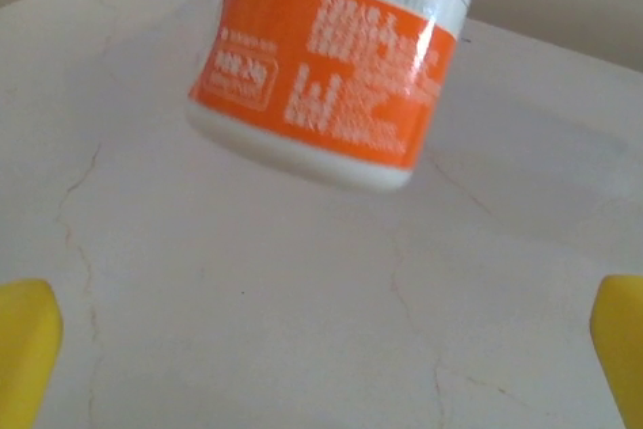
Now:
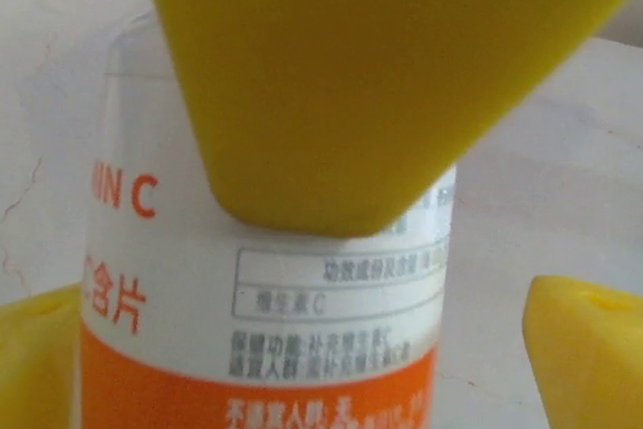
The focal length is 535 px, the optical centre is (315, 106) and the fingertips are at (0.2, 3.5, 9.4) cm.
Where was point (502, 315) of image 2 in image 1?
[533, 327]
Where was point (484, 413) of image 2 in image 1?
[514, 420]
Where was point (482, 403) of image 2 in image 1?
[512, 411]
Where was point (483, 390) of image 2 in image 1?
[513, 398]
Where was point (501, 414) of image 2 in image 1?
[530, 423]
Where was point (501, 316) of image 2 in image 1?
[532, 329]
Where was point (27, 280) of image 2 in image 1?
[87, 252]
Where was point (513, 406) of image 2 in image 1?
[542, 416]
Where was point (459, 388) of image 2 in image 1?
[489, 393]
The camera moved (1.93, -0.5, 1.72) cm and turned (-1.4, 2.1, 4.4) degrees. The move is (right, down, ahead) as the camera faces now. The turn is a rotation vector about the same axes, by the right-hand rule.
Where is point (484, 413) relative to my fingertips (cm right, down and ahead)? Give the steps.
In image 1: (514, 420)
Lens distortion: small
Corrected for the turn = (514, 420) rotated by (1.4, -2.1, -4.4) degrees = (512, 384)
Shift in y = 384 - 413 = -29 px
Pixels from centre = 384 - 106 = 278 px
Depth = (focal length × move down - pixels from centre × move ahead) / shift = (535 × (-0.5) - 278 × 1.72) / (-29) = (-267.5 - 478.16) / (-29) = -745.66 / (-29) = 25.7 cm
Right of the camera ≈ 8.2 cm
Down from the camera ≈ 14.9 cm
From the fingertips = (right, down, depth) - fingertips = (8.2, 14.9, 25.7) - (0.2, 3.5, 9.4) = (8.0, 11.4, 16.3) cm
Between the fingers? no
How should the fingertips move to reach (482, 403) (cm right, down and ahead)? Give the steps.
In image 1: (512, 411)
Lens distortion: small
Corrected for the turn = (512, 411) rotated by (1.4, -2.1, -4.4) degrees = (509, 375)
Shift in y = 375 - 403 = -28 px
Pixels from centre = 375 - 106 = 269 px
Depth = (focal length × move down - pixels from centre × move ahead) / shift = (535 × (-0.5) - 269 × 1.72) / (-28) = (-267.5 - 462.68) / (-28) = -730.18 / (-28) = 26.1 cm
Right of the camera ≈ 8.2 cm
Down from the camera ≈ 14.7 cm
From the fingertips = (right, down, depth) - fingertips = (8.2, 14.7, 26.1) - (0.2, 3.5, 9.4) = (8.0, 11.2, 16.7) cm
Between the fingers? no
